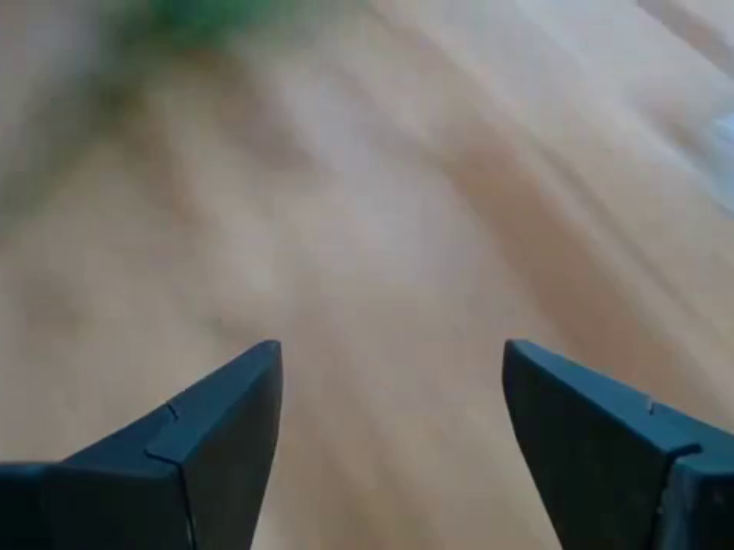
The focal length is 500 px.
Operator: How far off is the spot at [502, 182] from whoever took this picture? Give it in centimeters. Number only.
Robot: 23.2
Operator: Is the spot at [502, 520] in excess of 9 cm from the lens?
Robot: yes
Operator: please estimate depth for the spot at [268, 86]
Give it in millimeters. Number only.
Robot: 287
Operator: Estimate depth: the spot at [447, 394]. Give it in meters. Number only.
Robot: 0.197
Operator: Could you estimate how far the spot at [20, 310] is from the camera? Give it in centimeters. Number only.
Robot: 25.4
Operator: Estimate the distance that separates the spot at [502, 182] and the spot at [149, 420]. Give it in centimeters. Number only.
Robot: 19.9
